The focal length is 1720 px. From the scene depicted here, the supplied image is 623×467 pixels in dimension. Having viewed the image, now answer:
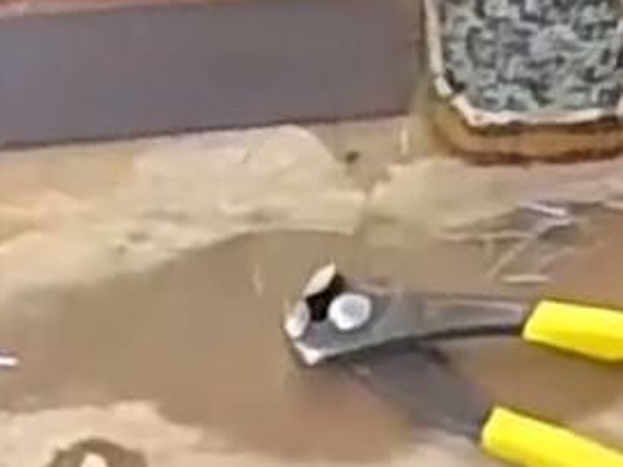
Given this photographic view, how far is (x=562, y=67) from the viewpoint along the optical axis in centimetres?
49.1

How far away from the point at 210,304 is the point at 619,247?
0.368 feet

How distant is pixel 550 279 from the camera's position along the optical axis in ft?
1.506

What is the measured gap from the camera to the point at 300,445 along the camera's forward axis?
433 mm

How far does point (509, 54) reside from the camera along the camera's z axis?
0.494 m

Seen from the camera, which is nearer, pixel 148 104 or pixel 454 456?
pixel 454 456

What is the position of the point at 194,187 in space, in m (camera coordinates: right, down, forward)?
(-0.033, -0.013, 0.487)

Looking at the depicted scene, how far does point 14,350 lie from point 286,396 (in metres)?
0.072

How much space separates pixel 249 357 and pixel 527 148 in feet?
0.318

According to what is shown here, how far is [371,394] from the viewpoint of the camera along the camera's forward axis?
440 millimetres

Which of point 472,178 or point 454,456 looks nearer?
point 454,456

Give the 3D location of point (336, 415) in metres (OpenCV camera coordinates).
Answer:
(0.006, 0.046, 0.438)

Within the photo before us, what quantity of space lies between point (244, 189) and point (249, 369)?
6.1cm

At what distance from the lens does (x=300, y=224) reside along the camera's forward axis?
476 mm

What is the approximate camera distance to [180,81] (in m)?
0.507

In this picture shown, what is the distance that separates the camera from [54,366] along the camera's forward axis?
0.451 metres

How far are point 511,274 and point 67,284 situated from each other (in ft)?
0.390

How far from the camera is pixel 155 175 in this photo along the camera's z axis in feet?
1.609

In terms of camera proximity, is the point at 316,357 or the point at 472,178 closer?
the point at 316,357

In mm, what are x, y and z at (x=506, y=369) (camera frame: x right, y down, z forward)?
(50, 35, 442)

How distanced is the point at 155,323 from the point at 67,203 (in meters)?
0.049
